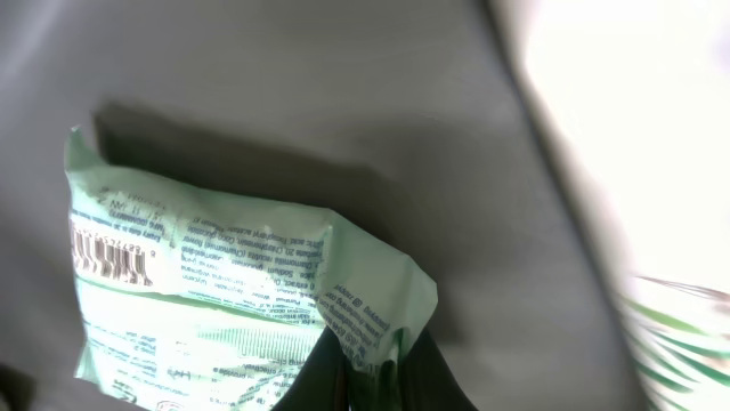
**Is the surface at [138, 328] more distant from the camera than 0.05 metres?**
yes

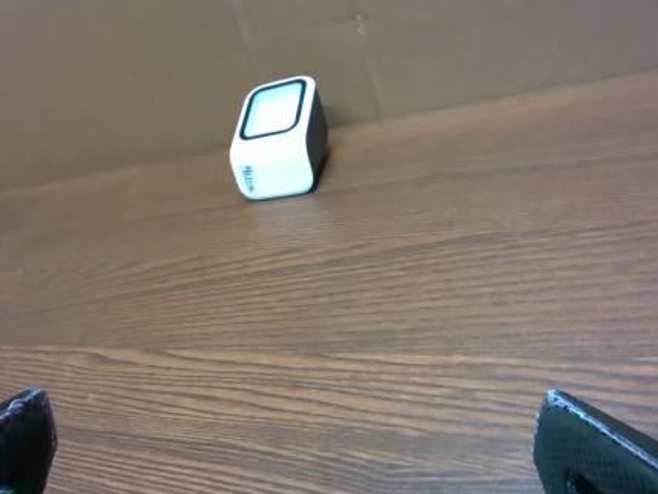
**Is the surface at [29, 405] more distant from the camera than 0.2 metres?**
no

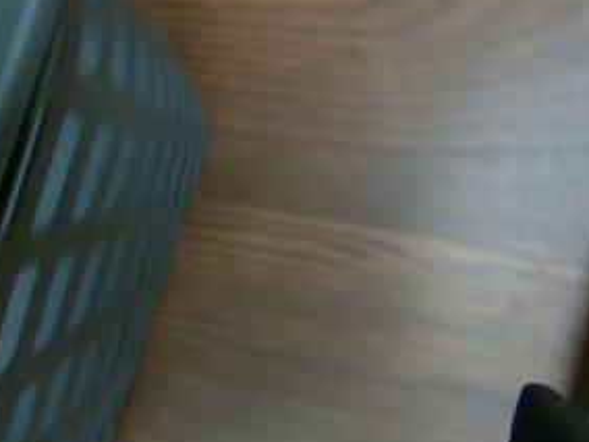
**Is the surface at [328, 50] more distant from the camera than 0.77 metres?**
no

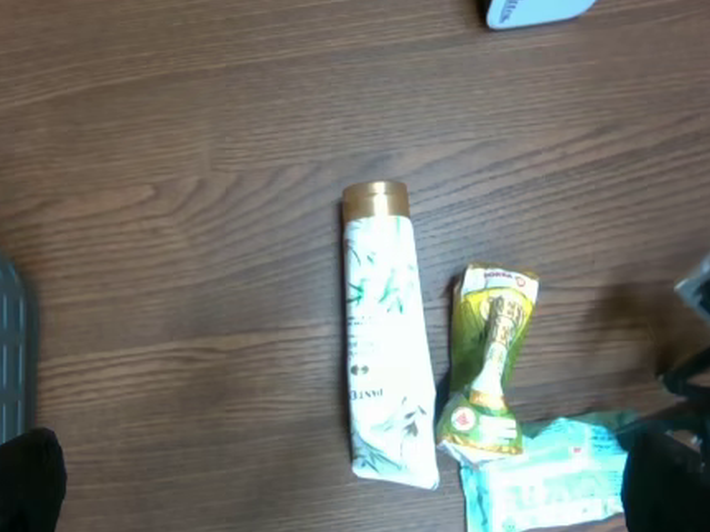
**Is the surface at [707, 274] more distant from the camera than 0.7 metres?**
no

